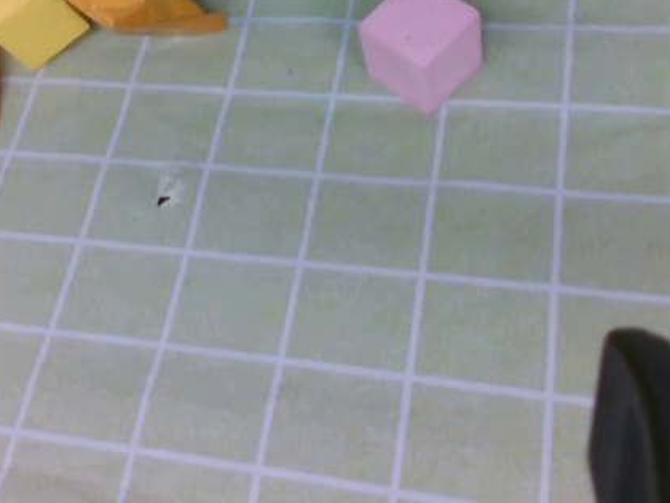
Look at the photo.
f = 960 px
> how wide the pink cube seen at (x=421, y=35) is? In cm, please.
I'd estimate 4.8 cm.
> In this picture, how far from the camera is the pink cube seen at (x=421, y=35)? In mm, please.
I'd estimate 381 mm.
